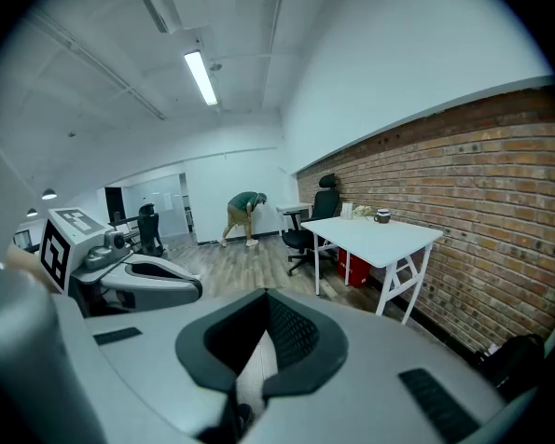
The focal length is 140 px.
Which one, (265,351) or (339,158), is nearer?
(265,351)

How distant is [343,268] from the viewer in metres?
1.48

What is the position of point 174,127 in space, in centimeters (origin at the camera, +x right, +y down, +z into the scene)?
(-248.6, -233.4, 257.1)

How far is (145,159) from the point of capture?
8.347ft

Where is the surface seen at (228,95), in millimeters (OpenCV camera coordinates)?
(-978, -2634, 2243)

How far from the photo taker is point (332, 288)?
4.475ft

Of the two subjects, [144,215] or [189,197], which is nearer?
[144,215]

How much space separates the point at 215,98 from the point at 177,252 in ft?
10.73

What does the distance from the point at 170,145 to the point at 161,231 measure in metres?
3.45

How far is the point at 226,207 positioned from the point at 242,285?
209.3 centimetres

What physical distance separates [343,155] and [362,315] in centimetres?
178.0

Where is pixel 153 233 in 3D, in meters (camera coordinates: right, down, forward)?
(-1.953, 0.186, 1.770)

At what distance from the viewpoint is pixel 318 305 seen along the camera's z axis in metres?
0.08

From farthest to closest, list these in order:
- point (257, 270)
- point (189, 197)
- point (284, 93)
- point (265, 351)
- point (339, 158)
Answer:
point (189, 197) > point (284, 93) > point (257, 270) > point (339, 158) > point (265, 351)

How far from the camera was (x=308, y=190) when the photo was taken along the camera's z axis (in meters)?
2.67

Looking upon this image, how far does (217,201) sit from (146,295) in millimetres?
3325

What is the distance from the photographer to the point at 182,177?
4.42m

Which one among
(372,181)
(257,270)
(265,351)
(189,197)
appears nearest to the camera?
(265,351)

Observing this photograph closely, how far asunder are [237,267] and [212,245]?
4.650ft

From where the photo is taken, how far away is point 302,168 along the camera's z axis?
94.86 inches

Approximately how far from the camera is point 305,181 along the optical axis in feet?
9.00

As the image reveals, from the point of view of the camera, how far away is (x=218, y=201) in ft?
10.23
